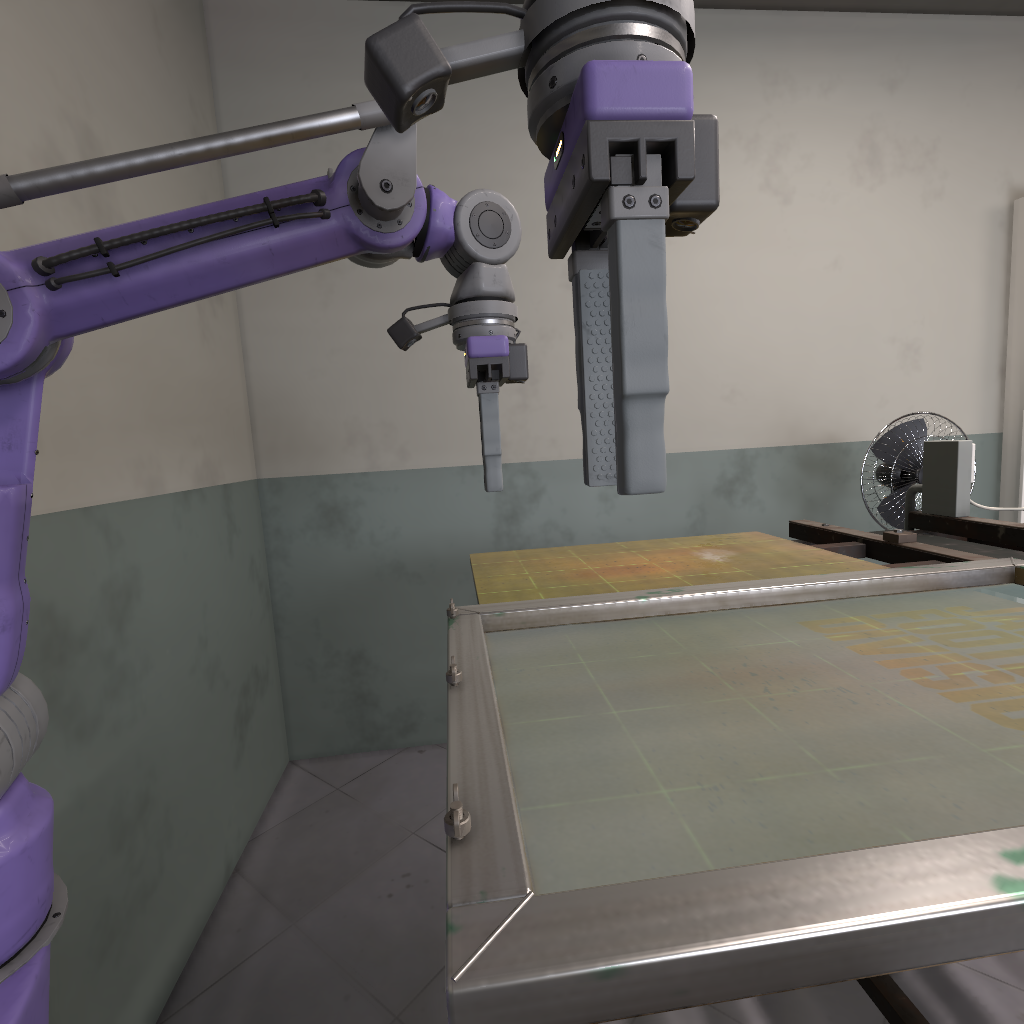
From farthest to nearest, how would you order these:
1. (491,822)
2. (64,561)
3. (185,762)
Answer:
1. (185,762)
2. (64,561)
3. (491,822)

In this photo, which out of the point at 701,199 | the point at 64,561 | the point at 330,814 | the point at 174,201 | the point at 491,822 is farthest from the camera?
the point at 330,814

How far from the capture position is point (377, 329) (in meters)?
2.036

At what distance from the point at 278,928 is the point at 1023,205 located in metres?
3.544

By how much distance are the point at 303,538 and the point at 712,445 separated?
1624 millimetres

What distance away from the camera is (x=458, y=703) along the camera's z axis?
1.309ft

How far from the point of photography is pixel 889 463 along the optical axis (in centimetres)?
186.5

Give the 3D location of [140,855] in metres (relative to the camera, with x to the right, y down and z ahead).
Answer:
(-0.780, 0.721, 1.175)

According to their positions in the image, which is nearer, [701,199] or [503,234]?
[701,199]

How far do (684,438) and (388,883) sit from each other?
1792 millimetres

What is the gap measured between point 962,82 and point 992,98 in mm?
144

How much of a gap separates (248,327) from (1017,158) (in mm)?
3057

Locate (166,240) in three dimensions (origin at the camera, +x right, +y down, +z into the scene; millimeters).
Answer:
(-264, -207, 427)

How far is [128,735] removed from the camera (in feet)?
3.818

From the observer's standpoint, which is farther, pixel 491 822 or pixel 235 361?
pixel 235 361

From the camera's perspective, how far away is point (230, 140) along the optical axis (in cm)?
40.2

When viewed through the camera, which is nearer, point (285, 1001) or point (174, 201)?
point (285, 1001)

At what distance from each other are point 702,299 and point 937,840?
221.1 cm

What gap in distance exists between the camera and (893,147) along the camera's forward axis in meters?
2.172

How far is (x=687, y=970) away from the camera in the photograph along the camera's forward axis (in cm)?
19.9

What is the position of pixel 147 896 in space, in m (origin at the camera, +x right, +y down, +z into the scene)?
(-0.775, 0.817, 1.190)

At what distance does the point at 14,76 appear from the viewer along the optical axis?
97.5cm

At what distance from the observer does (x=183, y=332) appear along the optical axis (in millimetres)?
1548
